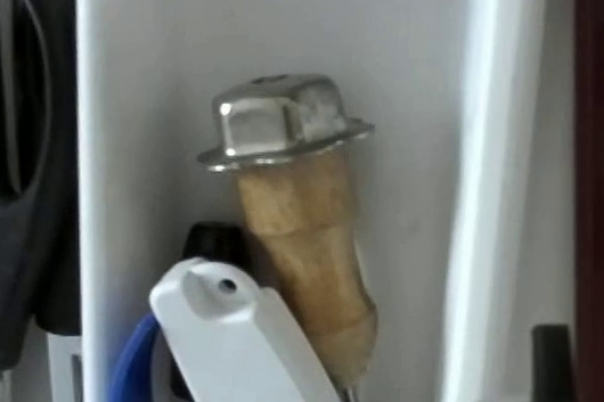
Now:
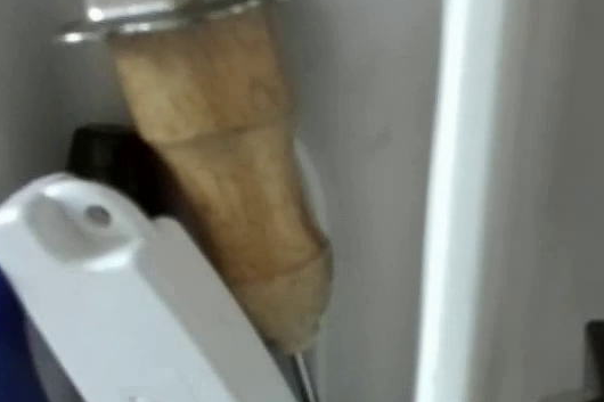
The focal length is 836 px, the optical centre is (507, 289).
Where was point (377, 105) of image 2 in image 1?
[409, 206]
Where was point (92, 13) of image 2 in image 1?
[229, 150]
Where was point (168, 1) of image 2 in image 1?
[283, 144]
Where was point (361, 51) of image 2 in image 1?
[399, 169]
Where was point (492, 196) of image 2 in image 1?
[499, 270]
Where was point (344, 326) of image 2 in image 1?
[381, 369]
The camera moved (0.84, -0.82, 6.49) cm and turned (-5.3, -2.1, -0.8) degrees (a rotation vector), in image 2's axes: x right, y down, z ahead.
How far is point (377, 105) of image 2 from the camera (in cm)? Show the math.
In image 1: (409, 206)
Lens distortion: small
With the camera's turn undone = (409, 206) rotated by (5.3, 2.1, 0.8) degrees = (441, 126)
Parallax in x = 441 - 377 = 64 px
Pixels from centre = 441 - 507 = -66 px
Depth = (focal length · move right - pixels from centre · move ahead) / parallax = (836 · 0.84 - (-66) · 6.49) / 64 = (702.24 - (-428.34)) / 64 = 1130.58 / 64 = 17.7 cm
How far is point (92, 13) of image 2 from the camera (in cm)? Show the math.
In image 1: (229, 150)
Lens distortion: small
With the camera's turn undone = (229, 150) rotated by (5.3, 2.1, 0.8) degrees = (260, 67)
Parallax in x = 260 - 92 = 168 px
Pixels from centre = 260 - 507 = -247 px
Depth = (focal length · move right - pixels from centre · move ahead) / parallax = (836 · 0.84 - (-247) · 6.49) / 168 = (702.24 - (-1603.03)) / 168 = 2305.27 / 168 = 13.7 cm
